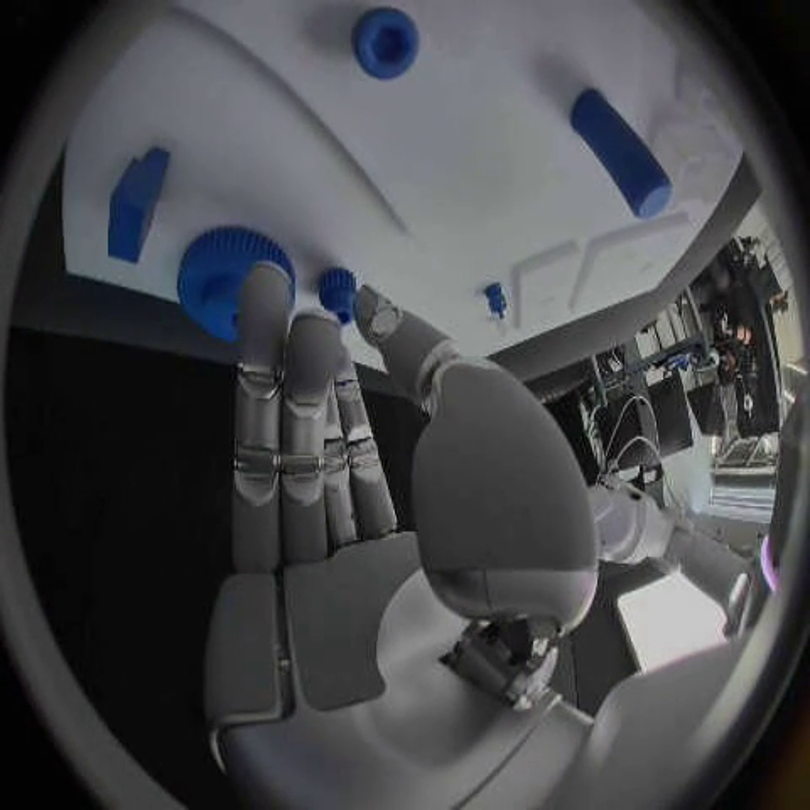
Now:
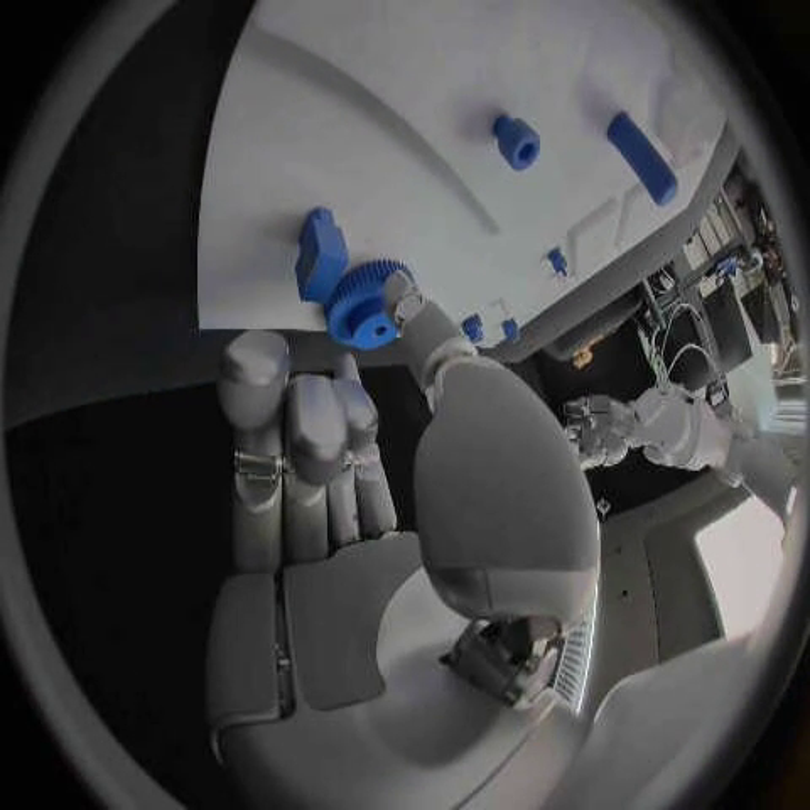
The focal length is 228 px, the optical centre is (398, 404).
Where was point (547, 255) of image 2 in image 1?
[483, 289]
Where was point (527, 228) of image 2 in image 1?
[454, 240]
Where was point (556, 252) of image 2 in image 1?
[494, 287]
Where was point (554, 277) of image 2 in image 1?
[490, 320]
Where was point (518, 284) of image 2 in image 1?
[445, 316]
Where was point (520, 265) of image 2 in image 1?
[447, 291]
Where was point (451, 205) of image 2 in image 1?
[333, 169]
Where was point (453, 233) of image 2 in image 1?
[341, 214]
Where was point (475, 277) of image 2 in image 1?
[382, 288]
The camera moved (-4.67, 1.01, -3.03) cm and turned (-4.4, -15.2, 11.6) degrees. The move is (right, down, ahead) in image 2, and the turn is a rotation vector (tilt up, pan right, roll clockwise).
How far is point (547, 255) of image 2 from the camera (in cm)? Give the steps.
Same point in image 1: (483, 289)
Lens distortion: too large to triangulate
Depth by eye ≈ 16.2 cm
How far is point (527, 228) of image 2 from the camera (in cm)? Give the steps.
Same point in image 1: (454, 240)
Lens distortion: too large to triangulate
Depth by eye ≈ 12.4 cm
